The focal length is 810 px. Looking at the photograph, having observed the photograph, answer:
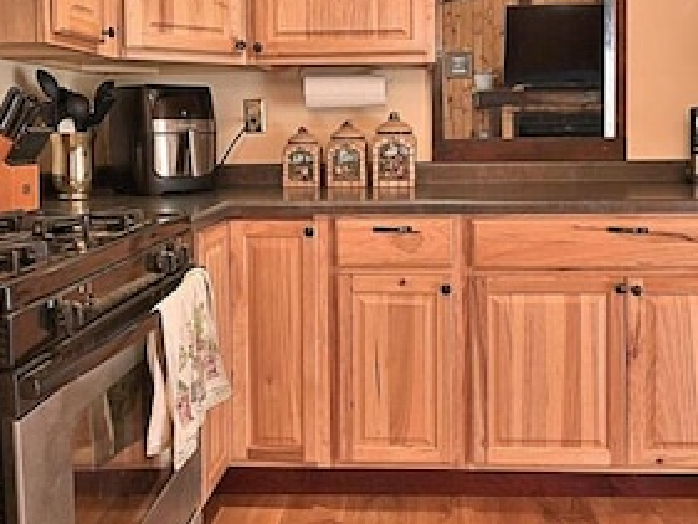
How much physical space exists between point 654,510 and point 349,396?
0.93 metres

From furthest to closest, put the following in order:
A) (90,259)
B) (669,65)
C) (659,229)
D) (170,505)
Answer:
(669,65), (659,229), (170,505), (90,259)

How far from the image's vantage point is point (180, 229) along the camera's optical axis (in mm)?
1878

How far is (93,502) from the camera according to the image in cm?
143

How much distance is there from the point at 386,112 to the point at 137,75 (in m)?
0.91

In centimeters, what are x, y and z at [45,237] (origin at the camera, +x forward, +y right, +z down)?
(150, -55, -5)

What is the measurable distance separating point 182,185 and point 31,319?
4.95 feet

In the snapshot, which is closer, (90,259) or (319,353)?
(90,259)

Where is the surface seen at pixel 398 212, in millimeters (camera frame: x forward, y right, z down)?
(2312, 144, -148)

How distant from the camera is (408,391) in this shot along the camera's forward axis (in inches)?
94.6

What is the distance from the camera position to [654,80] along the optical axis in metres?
2.74

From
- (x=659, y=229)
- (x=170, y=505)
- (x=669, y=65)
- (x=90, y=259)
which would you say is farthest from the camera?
(x=669, y=65)

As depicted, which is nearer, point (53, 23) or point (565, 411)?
point (53, 23)

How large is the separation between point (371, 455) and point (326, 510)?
20 cm

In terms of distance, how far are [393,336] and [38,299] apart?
4.37ft

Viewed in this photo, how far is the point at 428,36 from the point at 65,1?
1091mm

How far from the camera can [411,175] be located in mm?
2671

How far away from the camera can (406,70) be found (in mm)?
2807

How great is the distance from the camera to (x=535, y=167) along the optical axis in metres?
2.79

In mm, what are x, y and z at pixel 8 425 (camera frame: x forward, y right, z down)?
(1133, -450, 211)

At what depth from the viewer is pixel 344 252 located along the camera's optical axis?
2359mm

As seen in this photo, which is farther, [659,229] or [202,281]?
[659,229]

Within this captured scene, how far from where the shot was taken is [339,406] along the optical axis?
7.99 ft
